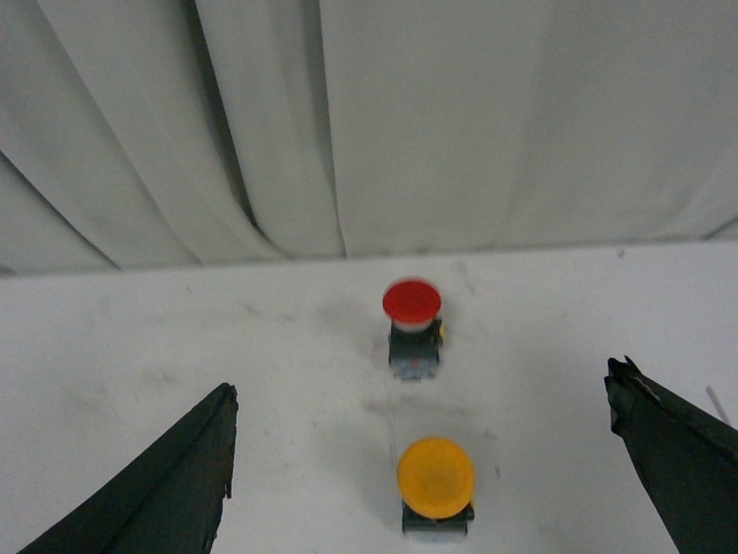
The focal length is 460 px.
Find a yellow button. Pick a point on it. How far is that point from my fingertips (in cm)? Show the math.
Where the fingertips would meet: at (405, 385), depth ~ 10.0 cm
Yellow button: at (434, 468), depth ~ 22.3 cm
Forward = object depth - fingertip depth = 22.3 - 10.0 = 12.3 cm
Right of the fingertips ~ 2.3 cm
Down from the fingertips ~ 6.8 cm
Total distance = sqrt(forward**2 + right**2 + down**2) = sqrt(12.3**2 + 2.3**2 + 6.8**2) = 14.2 cm
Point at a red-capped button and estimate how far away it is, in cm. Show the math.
Pixel: (411, 300)
Opposite edges: (383, 301), (441, 301)
Size in pixels = 441 - 383 = 58 px
True size ~ 3.7 cm
Distance = focal length * true size / size in pixels = 460 * 3.7 / 58 = 29.3 cm
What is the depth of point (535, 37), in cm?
26.0
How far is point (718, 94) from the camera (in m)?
0.29
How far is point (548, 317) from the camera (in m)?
0.37
